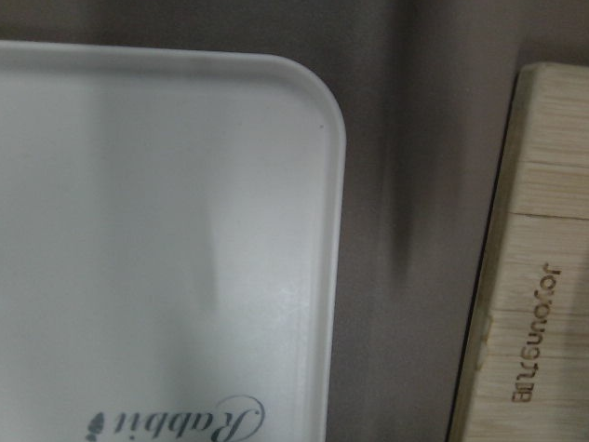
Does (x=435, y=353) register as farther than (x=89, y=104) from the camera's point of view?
Yes

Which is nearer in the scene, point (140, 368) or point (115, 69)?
point (115, 69)

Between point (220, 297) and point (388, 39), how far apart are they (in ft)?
0.46

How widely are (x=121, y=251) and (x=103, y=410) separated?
0.272ft

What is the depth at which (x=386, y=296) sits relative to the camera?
0.21 metres

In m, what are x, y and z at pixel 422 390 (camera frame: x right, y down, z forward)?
(0.066, 0.087, 0.222)

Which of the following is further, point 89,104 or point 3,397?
point 3,397

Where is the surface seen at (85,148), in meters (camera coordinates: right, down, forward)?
(-0.091, -0.032, 0.187)

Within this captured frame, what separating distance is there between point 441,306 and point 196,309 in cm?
11.9

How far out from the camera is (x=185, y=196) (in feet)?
0.64

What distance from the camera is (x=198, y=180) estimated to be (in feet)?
0.63

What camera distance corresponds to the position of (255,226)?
19.9 centimetres

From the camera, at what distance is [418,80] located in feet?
0.62

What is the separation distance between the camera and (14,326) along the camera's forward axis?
0.20 meters

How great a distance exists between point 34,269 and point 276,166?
0.12 meters

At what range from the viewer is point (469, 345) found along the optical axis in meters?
0.21

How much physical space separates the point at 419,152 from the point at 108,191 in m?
0.14

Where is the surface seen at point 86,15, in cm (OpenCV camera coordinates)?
(-8.6, -8.5, 17.6)

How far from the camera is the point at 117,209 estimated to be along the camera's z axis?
19.4 cm

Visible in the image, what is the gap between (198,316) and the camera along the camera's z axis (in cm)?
20.6

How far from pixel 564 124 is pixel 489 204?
0.149 feet
